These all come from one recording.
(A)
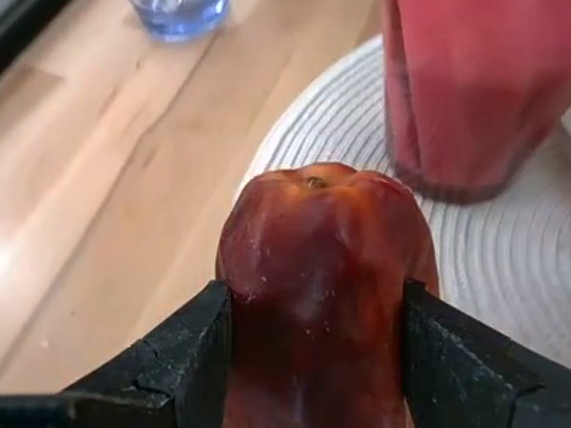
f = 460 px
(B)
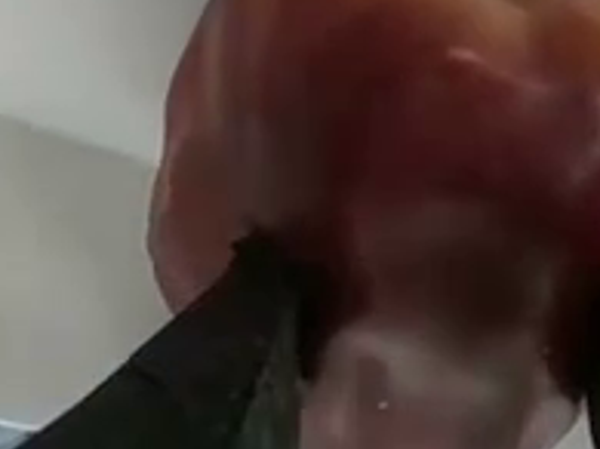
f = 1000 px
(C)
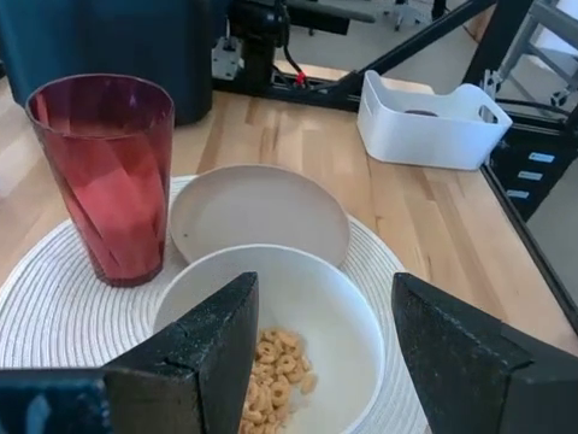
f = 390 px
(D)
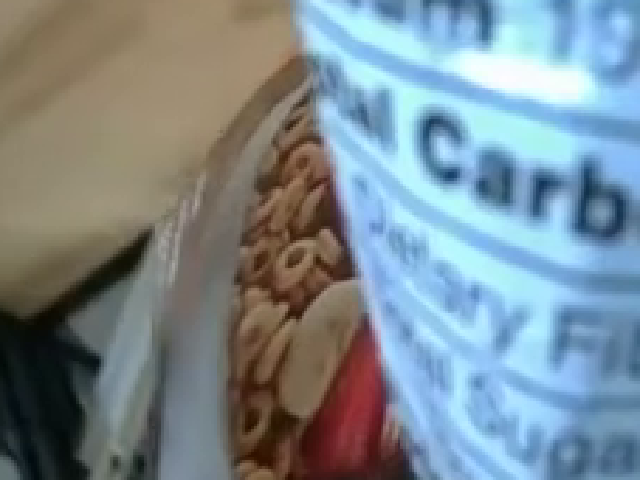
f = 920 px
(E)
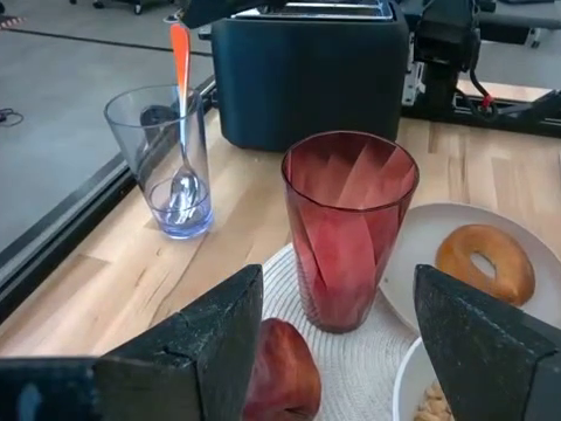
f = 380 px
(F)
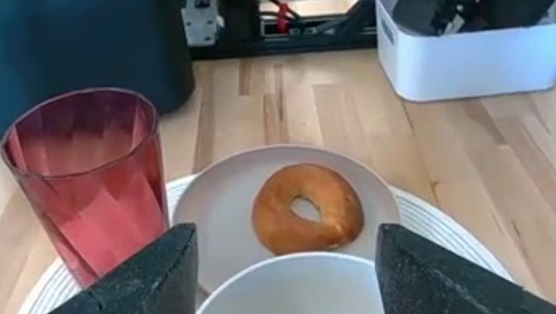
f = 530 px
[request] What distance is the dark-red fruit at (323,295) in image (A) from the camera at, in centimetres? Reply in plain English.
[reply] Relative to the camera, the dark-red fruit at (323,295) in image (A) sits at a depth of 8.8 centimetres.
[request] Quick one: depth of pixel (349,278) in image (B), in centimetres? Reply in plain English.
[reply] The distance from the camera to pixel (349,278) in image (B) comes out to 9.1 centimetres.
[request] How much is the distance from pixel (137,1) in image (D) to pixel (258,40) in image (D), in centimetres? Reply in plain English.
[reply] The distance of pixel (137,1) in image (D) from pixel (258,40) in image (D) is about 5.9 centimetres.
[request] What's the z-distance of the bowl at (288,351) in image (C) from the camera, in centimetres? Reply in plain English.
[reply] From where the picture was taken, the bowl at (288,351) in image (C) is about 29.7 centimetres away.
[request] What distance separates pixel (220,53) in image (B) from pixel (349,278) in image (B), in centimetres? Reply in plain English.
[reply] distance from pixel (220,53) in image (B) to pixel (349,278) in image (B) is roughly 2.5 centimetres
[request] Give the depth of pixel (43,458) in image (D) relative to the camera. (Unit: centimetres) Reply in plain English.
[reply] Looking through the camera, pixel (43,458) in image (D) is about 43.5 centimetres away.
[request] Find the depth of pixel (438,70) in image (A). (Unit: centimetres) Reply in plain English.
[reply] From where the picture was taken, pixel (438,70) in image (A) is about 14.6 centimetres away.
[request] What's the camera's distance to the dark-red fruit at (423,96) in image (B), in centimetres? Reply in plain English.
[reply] The depth of the dark-red fruit at (423,96) in image (B) is 8.2 centimetres.
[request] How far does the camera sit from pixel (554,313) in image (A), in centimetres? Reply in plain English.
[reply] In camera coordinates, pixel (554,313) in image (A) has a depth of 17.7 centimetres.
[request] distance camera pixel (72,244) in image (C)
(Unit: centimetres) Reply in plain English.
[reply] Seen from the camera, pixel (72,244) in image (C) lies at a depth of 36.3 centimetres.
